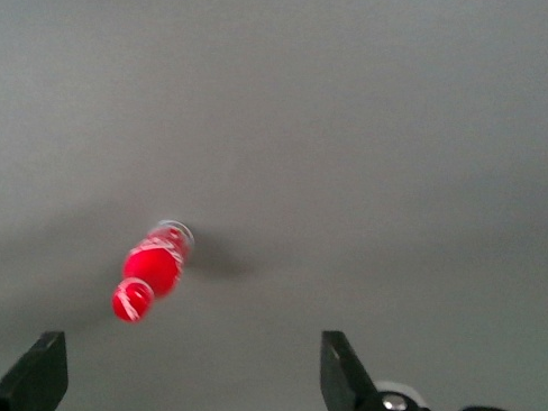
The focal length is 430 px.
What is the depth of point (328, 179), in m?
0.481
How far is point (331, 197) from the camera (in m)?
0.484
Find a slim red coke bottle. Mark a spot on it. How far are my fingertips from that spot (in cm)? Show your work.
Where the fingertips would meet: pixel (189, 339), depth: about 15.5 cm
Slim red coke bottle: pixel (152, 268), depth: about 37.0 cm
Forward = object depth - fingertip depth = 37.0 - 15.5 = 21.5 cm
Right of the fingertips: about -4.5 cm
Down from the fingertips: about 1.4 cm
Distance = sqrt(forward^2 + right^2 + down^2) = sqrt(21.5^2 + (-4.5)^2 + 1.4^2) = 22.0 cm
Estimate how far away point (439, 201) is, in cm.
47.8
